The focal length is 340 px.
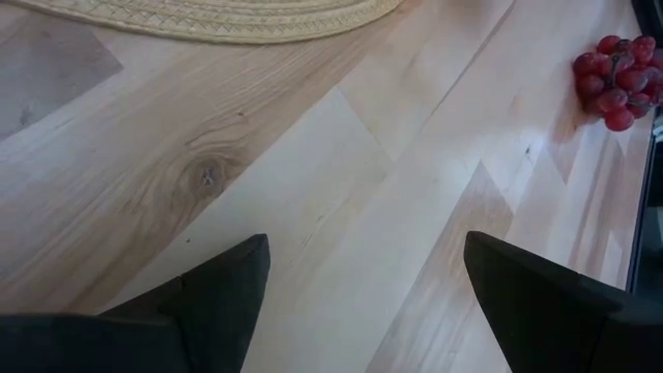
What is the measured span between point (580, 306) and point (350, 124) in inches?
3.84

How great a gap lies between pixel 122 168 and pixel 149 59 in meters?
0.032

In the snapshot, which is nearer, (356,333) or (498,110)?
(356,333)

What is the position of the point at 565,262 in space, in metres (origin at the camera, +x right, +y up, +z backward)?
(0.169, -0.053, -0.243)

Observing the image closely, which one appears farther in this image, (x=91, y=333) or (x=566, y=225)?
(x=566, y=225)

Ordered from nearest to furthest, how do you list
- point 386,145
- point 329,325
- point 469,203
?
point 329,325 → point 386,145 → point 469,203

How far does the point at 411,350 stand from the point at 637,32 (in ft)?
1.851

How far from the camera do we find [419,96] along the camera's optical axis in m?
0.164

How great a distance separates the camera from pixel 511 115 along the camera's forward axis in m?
0.218

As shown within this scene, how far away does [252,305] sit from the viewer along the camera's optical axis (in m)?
0.092

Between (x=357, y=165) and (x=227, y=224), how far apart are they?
2.28 inches

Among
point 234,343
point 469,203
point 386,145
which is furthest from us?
point 469,203

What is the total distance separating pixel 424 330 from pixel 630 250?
12.68 inches

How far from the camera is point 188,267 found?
9.5 cm

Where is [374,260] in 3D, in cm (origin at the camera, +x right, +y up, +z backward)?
(1.6, -2.9, -13.6)

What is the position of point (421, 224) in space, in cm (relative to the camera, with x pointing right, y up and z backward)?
(4.0, -1.6, -15.5)

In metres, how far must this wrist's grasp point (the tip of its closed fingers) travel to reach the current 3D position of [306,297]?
0.028

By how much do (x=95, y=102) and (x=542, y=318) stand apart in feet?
0.389

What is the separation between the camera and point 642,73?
0.275 meters

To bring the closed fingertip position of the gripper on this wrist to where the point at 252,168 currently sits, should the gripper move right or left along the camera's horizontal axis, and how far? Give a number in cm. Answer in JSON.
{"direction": "left", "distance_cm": 3.7}

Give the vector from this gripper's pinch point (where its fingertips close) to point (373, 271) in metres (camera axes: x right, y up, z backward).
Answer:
(0.006, -0.014, -0.026)

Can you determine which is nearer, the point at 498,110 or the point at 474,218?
the point at 474,218

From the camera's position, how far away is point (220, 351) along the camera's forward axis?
7.4 centimetres

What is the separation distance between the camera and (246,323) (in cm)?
8.8

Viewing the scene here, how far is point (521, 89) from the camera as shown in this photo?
0.756ft

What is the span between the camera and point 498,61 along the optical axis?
8.50 inches

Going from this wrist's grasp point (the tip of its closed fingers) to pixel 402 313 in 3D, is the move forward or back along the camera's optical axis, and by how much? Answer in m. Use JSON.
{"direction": "forward", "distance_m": 0.033}
